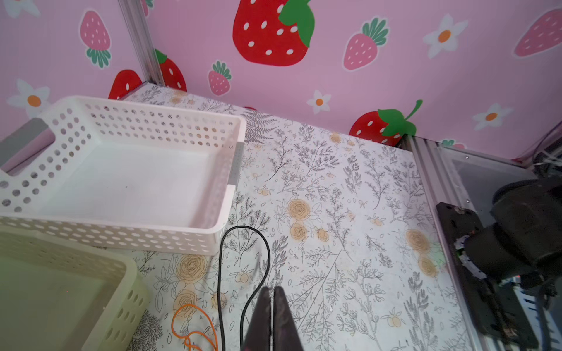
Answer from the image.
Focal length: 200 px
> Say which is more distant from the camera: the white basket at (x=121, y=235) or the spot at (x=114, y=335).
the white basket at (x=121, y=235)
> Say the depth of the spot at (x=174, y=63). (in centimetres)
~54.8 centimetres
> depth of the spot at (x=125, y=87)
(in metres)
~0.516 metres
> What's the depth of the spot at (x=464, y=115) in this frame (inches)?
~17.9 inches
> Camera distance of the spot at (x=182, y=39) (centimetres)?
~49.5 centimetres
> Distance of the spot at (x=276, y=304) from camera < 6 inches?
yes
